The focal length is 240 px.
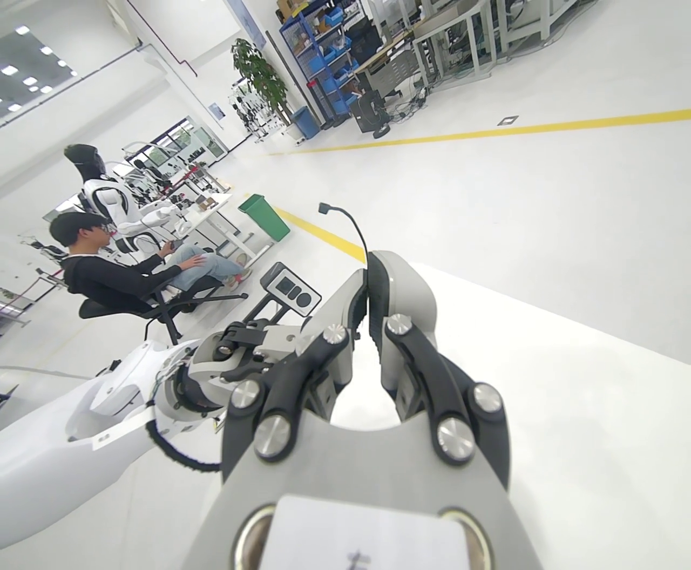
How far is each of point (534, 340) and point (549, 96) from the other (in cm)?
250.8

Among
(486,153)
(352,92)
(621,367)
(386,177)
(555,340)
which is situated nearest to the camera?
(621,367)

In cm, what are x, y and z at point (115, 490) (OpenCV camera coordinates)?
(-147.1, 131.3, 139.9)

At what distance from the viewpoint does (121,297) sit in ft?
5.203

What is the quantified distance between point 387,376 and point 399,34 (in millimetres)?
4406

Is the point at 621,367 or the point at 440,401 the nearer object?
the point at 440,401

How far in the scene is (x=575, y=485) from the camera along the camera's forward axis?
24.0 cm

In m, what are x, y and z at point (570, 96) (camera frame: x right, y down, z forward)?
(1.531, -1.277, 1.811)

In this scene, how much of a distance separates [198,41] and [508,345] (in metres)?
7.231

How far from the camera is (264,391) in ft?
0.233

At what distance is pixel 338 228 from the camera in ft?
7.060

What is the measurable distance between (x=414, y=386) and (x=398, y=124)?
3.704m

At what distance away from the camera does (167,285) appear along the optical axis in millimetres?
1745

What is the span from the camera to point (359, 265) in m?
1.679

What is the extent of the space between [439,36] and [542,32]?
125.5 cm

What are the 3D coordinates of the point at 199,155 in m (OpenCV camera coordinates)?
(-3.755, -2.493, 5.421)

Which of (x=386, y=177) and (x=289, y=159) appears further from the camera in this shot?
(x=289, y=159)

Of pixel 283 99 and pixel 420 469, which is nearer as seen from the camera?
pixel 420 469

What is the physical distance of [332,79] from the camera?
166.57 inches

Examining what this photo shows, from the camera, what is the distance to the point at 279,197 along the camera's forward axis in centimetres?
350.2

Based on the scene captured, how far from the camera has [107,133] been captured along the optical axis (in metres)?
4.506

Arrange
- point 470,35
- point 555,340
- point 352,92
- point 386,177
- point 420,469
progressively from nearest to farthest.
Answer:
1. point 420,469
2. point 555,340
3. point 386,177
4. point 470,35
5. point 352,92

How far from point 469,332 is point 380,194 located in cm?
200.0
